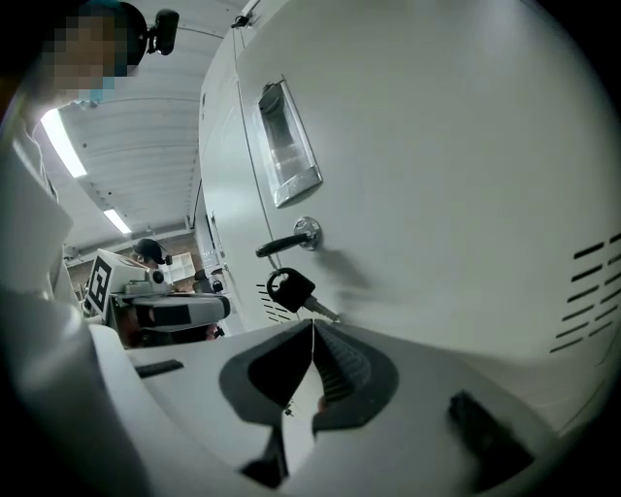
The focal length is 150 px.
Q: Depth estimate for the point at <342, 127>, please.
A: It's 73 mm away.
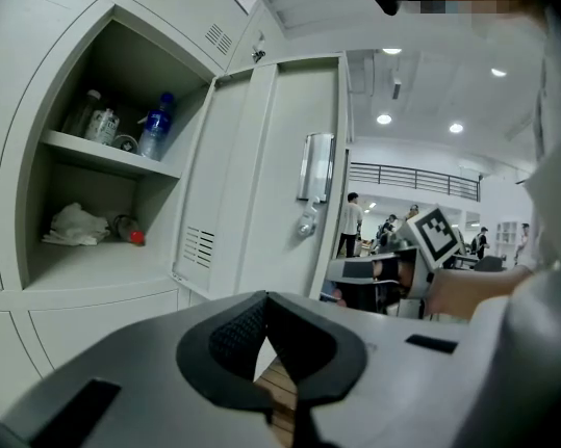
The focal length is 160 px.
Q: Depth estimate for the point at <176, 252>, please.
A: It's 255 mm away.
